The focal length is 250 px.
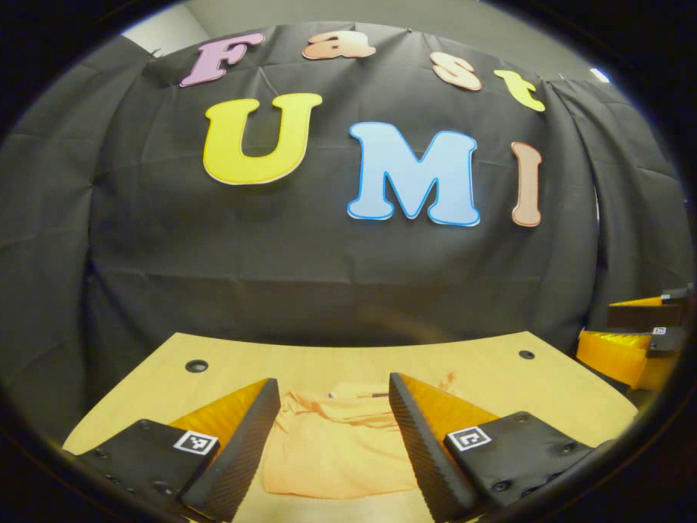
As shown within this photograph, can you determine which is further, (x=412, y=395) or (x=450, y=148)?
(x=450, y=148)

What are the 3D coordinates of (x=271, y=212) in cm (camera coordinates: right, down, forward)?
(-20.5, -15.0, 62.0)

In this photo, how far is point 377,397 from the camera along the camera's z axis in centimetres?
41.4

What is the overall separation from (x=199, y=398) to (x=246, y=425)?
43.7cm

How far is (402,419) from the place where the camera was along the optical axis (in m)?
0.098

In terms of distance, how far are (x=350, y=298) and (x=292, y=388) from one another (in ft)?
1.044

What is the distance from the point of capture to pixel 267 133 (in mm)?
589

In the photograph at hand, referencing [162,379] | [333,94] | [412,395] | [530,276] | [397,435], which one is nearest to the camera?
[412,395]

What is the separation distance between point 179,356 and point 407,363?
1.940 feet

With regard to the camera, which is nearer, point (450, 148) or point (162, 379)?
point (162, 379)

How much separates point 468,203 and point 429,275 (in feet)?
0.891

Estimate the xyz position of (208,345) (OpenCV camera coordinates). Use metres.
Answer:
(-0.381, 0.262, 0.555)

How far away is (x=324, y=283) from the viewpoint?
2.162 feet

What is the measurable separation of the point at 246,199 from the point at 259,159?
0.138 m

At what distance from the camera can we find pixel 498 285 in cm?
68.6

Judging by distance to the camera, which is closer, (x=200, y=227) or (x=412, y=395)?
(x=412, y=395)

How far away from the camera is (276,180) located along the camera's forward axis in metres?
0.609

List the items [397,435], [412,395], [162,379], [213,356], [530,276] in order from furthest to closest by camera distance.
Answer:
1. [530,276]
2. [213,356]
3. [162,379]
4. [397,435]
5. [412,395]

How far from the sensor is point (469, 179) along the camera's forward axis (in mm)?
635

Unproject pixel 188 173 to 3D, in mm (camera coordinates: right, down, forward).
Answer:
(-466, -302, 566)

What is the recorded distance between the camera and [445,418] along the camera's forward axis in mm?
81

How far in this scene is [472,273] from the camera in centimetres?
67.4

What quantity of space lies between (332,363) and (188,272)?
1.651 ft
